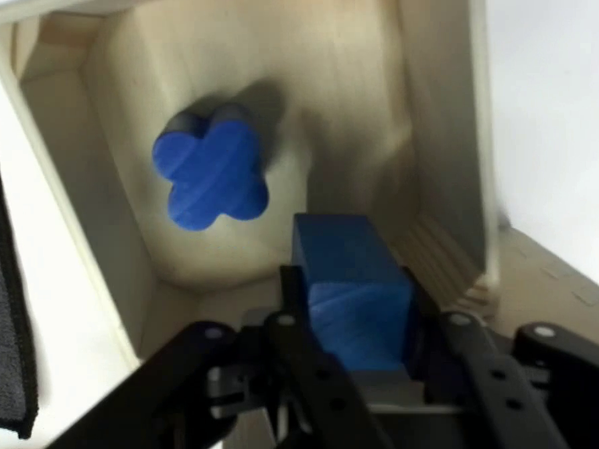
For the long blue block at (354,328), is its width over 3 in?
No

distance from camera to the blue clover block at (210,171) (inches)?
That's 6.5 in.

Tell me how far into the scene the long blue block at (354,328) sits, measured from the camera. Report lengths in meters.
0.146 m, roughly.

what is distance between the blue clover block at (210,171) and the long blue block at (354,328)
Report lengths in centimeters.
It comes to 6.9 cm.

